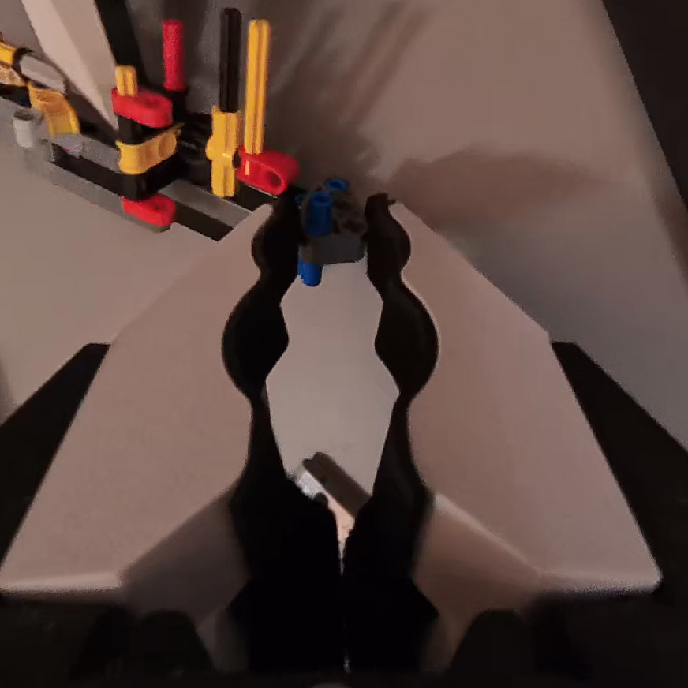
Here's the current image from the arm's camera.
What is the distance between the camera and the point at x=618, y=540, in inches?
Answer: Around 2.8 inches.
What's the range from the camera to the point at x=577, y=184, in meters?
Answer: Somewhere near 0.148 meters.
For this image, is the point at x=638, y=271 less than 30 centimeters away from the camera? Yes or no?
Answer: Yes.
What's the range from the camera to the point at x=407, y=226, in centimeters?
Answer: 12.4 centimeters or so.
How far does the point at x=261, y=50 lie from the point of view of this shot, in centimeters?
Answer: 14.0 centimeters from the camera.
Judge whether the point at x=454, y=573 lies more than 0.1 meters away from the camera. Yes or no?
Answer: No.
